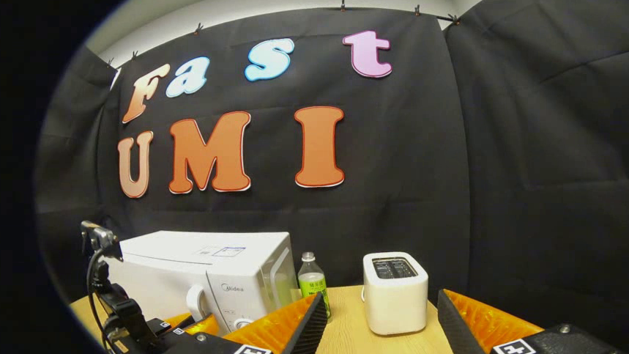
How far from the camera would you say point (313, 343) is, in cm? A rough figure will do. Digits only. 10
is point (257, 127) more distant from the lens than point (393, 254)
Return a boolean. True
Let me check the distance from point (313, 343) to point (304, 73). Answer in cm. A rough figure will do. Digits only. 93
Out of point (208, 238) and point (240, 218), which is closer in? point (208, 238)
Compute the depth of point (304, 73) in camera coordinates. Answer in cm. A rough figure will do. Digits only. 84
Judge whether point (368, 128) lies more than 58cm away from the camera. Return a boolean. True
